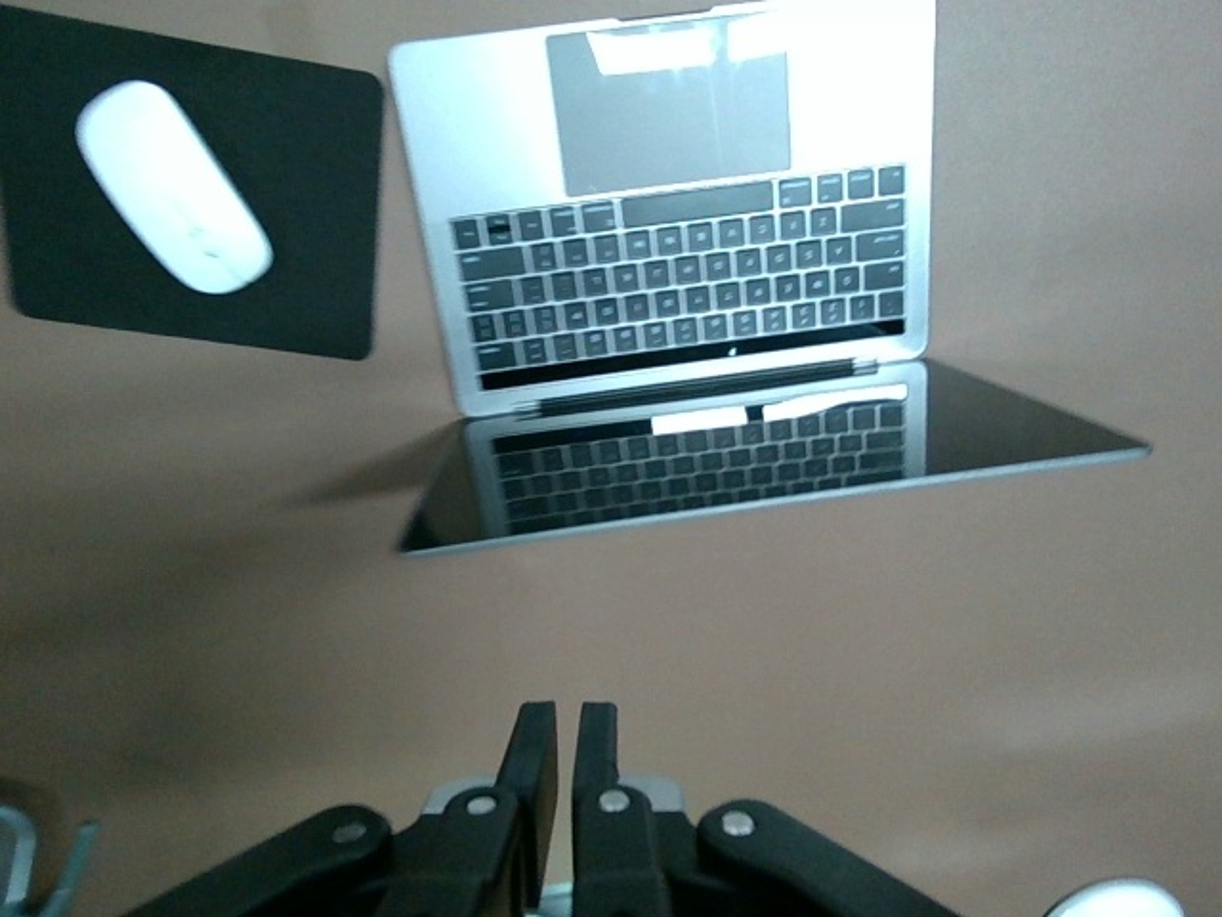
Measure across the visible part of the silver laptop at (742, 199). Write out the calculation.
Actual span ≈ 30.2 cm
Endpoints: (424, 236), (929, 178)
Span in pixels = sqrt((929 - 424)^2 + (236 - 178)^2) = 508 px
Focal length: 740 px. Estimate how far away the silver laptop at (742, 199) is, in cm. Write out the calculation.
Distance from the camera = focal length * actual span / span in pixels = 740 * 30.2 / 508 = 44.0 cm
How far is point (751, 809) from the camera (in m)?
0.111
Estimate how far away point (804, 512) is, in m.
0.515
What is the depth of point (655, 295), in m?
0.450
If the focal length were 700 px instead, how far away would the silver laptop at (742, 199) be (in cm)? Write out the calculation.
Distance from the camera = focal length * actual span / span in pixels = 700 * 30.2 / 508 = 41.6 cm
